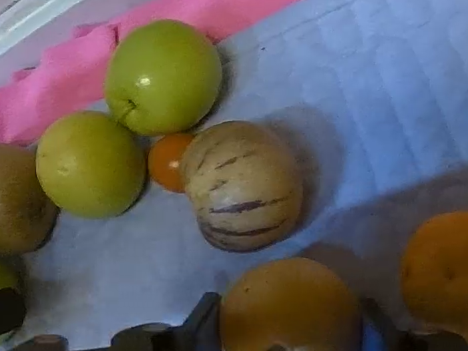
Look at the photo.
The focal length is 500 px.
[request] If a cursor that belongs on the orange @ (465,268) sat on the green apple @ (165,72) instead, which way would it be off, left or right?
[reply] left
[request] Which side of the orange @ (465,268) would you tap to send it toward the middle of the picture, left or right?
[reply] right
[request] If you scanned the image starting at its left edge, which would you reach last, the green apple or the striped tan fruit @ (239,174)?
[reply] the striped tan fruit
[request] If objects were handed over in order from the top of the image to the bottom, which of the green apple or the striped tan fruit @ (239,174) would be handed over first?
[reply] the green apple
